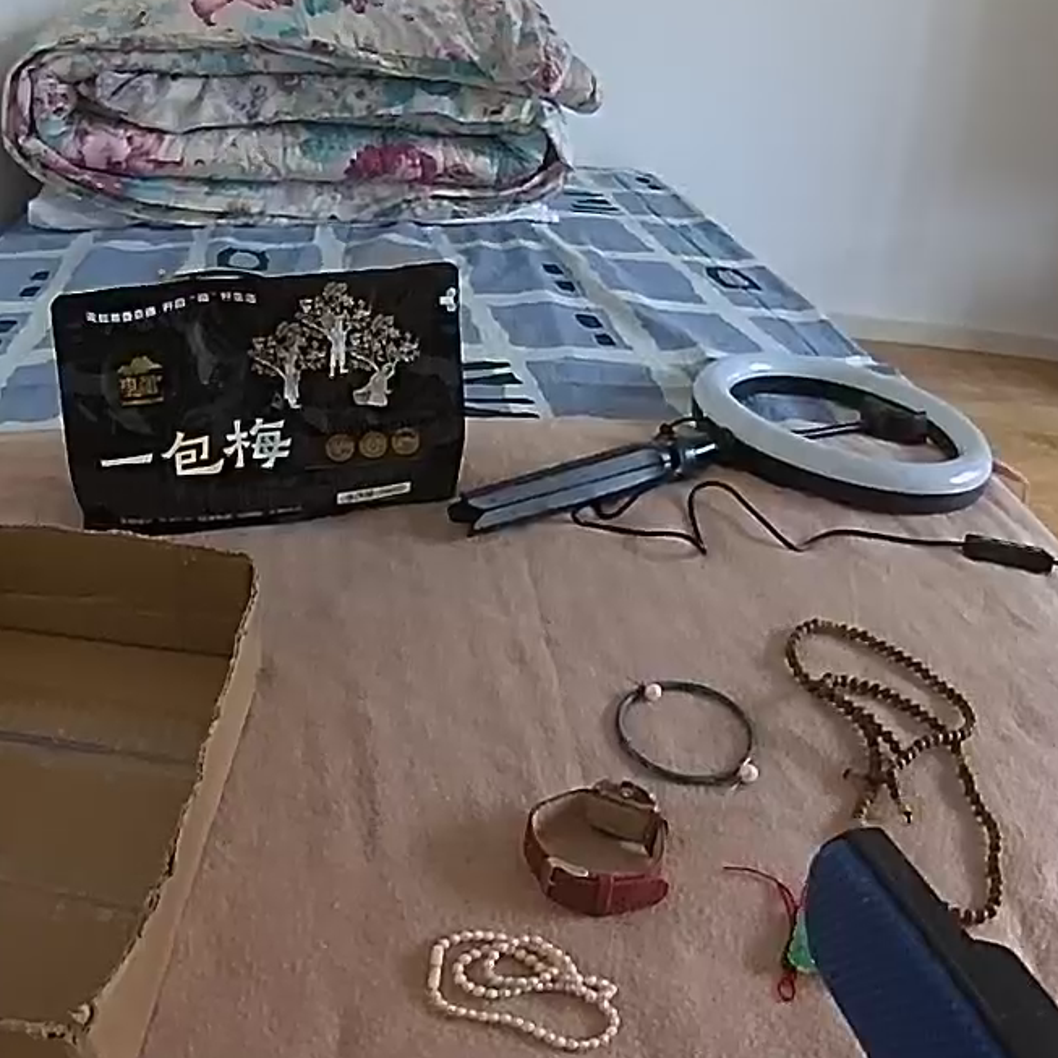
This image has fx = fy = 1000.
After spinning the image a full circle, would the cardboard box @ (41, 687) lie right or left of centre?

left

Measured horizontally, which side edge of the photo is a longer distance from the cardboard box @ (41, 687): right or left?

right

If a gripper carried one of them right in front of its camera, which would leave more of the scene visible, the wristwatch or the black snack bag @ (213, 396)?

the wristwatch

